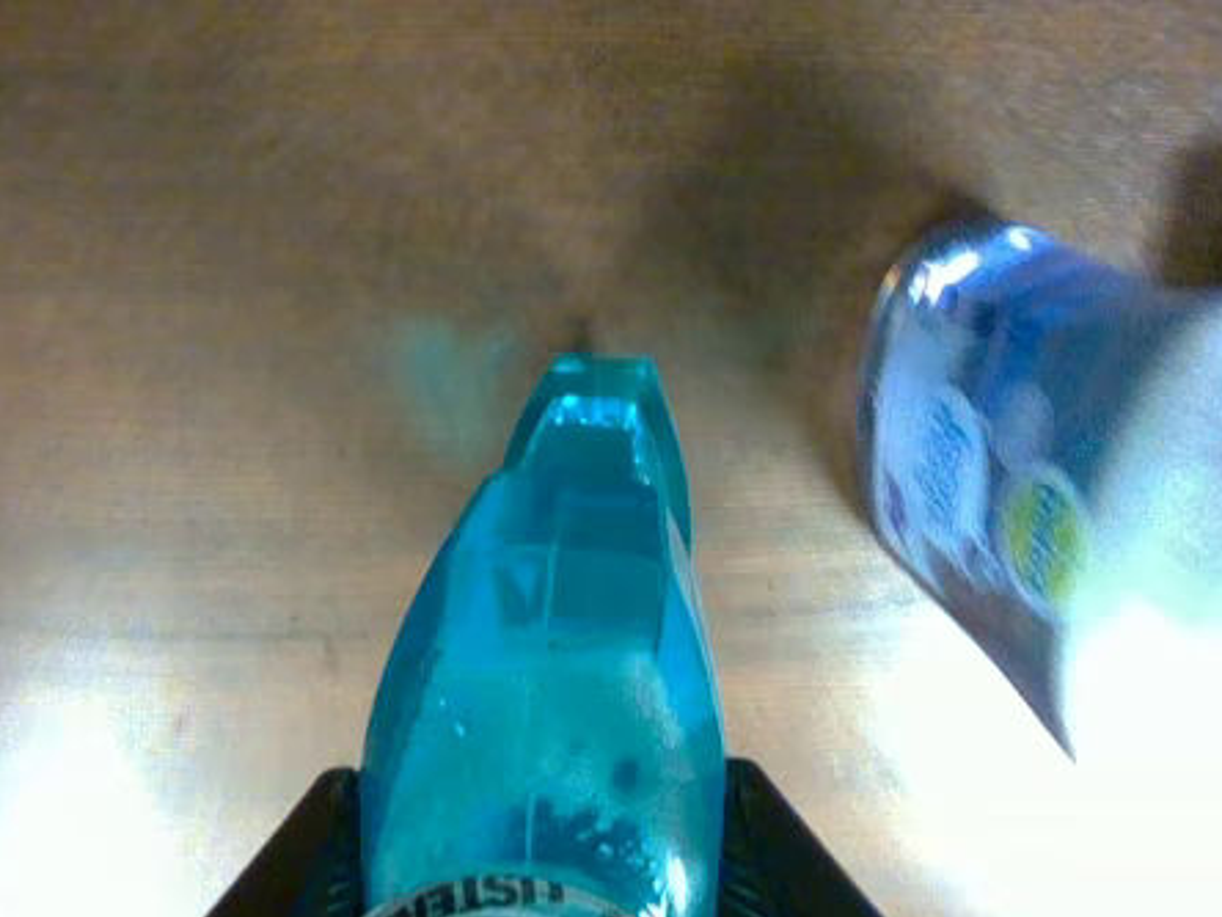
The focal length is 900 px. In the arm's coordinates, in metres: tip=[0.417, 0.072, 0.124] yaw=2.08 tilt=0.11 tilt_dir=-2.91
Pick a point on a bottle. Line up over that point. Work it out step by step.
Bottle: pixel (538, 838)
Going straight down, the gripper lands at: (532, 449)
Error right in the image ≈ 0.000 m
Error up in the image ≈ 0.012 m, after correcting for the viewing angle (in raw pixels, the point is below the landing spot)
Image right, in the arm's axes = (cos(yaw), sin(yaw)) = (cos(2.08), sin(2.08)) = (-0.487, 0.873)
Image up, in the arm's axes = (-sin(yaw), cos(yaw)) = (-0.873, -0.487)
Move = error right × image right + error up × image up = 0.000 × (-0.487, 0.873) + 0.012 × (-0.873, -0.487) = (-0.010, -0.006) m
New position = tip + move = (0.417, 0.072) + (-0.010, -0.006) = (0.407, 0.066) m
Length of the move = √((-0.010)² + (-0.006)²) = 0.012 m
Lined up already (within 0.02 m)? 0.012 < 0.02, so yes
